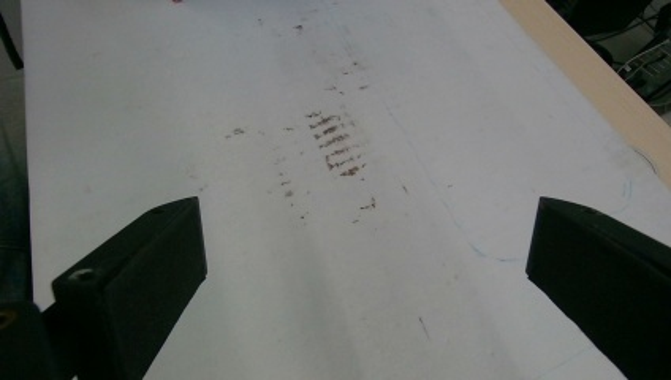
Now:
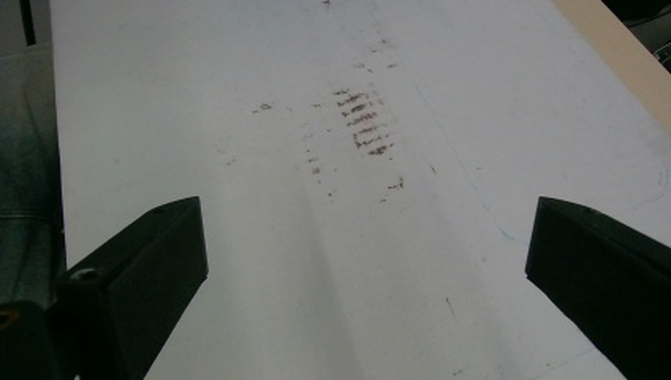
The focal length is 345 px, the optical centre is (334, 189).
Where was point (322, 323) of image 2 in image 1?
[294, 348]
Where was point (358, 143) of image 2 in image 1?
[330, 165]
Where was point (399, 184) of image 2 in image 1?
[371, 204]
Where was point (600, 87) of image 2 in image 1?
[565, 103]
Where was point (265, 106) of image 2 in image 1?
[237, 131]
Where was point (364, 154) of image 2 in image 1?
[336, 175]
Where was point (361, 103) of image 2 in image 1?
[333, 125]
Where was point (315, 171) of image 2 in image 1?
[288, 194]
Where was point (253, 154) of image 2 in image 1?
[226, 179]
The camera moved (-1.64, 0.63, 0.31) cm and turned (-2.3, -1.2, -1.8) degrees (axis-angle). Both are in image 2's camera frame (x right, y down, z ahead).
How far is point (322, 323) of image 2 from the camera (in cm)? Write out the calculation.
Match in image 1: (294, 348)
Lens distortion: small
Without the rotation = (294, 348) rotated by (2.3, 1.2, 1.8) degrees = (297, 330)
Parallax in x = 297 − 322 = -25 px
Pixels from centre = 297 − 334 = -37 px
Depth = (focal length × move right − pixels from centre × move ahead) / parallax = (345 × (-1.64) − (-37) × 0.31) / (-25) = (-565.8 − (-11.47)) / (-25) = -554.33 / (-25) = 22.2 cm
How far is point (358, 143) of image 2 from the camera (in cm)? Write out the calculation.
Match in image 1: (330, 165)
Lens distortion: small
Without the rotation = (330, 165) rotated by (2.3, 1.2, 1.8) degrees = (338, 151)
Parallax in x = 338 − 358 = -20 px
Pixels from centre = 338 − 334 = 4 px
Depth = (focal length × move right − pixels from centre × move ahead) / parallax = (345 × (-1.64) − 4 × 0.31) / (-20) = (-565.8 − 1.24) / (-20) = -567.04 / (-20) = 28.4 cm
